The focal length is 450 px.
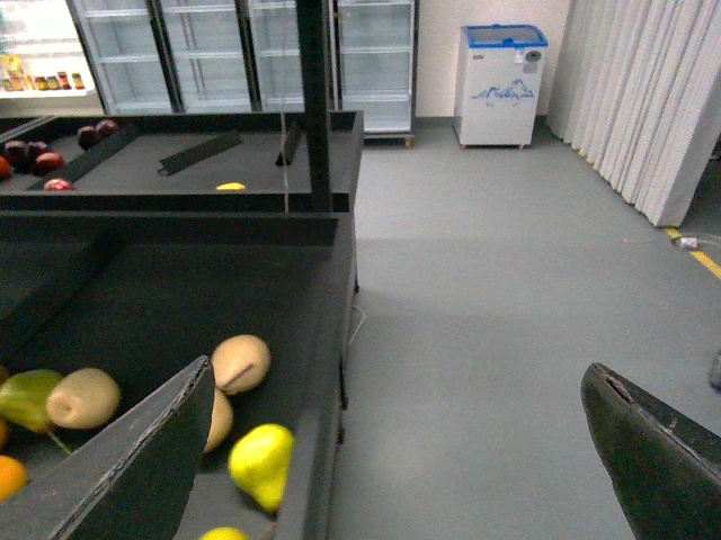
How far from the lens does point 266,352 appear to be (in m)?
0.617

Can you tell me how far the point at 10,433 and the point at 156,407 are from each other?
0.678m

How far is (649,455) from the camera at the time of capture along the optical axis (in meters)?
0.079

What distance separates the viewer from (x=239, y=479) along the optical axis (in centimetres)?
46.1

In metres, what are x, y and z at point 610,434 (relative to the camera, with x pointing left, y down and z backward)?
(-0.050, 0.032, -0.089)

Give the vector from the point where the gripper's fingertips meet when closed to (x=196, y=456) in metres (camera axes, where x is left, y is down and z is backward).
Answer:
(0.041, 0.014, 0.011)

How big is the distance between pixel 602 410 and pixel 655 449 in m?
0.015

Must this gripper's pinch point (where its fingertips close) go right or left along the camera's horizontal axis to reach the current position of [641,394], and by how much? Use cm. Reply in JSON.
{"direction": "right", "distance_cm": 4.6}

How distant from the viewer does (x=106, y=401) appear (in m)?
0.555

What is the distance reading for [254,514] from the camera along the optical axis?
0.471 m

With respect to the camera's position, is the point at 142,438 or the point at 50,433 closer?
the point at 142,438

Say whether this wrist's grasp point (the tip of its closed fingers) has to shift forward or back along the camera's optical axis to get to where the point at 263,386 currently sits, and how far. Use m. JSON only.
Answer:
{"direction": "forward", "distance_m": 0.520}

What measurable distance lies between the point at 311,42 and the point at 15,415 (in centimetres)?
68.9

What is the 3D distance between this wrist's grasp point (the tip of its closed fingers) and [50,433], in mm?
632

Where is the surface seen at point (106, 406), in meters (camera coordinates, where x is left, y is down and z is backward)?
(0.316, 0.163, -0.552)

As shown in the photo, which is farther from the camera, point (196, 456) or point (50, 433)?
point (50, 433)

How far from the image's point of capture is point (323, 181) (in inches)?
32.23

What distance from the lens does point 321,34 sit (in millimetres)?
737

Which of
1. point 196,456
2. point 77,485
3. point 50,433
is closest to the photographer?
point 77,485

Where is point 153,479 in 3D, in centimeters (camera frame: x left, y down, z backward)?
(3.5, 3.5, -7.6)

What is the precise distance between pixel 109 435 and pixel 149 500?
0.013 m

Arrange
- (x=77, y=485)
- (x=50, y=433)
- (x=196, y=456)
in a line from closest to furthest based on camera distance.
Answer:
(x=77, y=485)
(x=196, y=456)
(x=50, y=433)

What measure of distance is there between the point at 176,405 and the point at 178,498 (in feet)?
0.063

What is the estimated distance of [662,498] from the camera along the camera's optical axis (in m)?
0.077

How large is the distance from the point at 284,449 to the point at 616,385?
17.12 inches

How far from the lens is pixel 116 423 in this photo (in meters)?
0.074

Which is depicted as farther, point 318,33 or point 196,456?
point 318,33
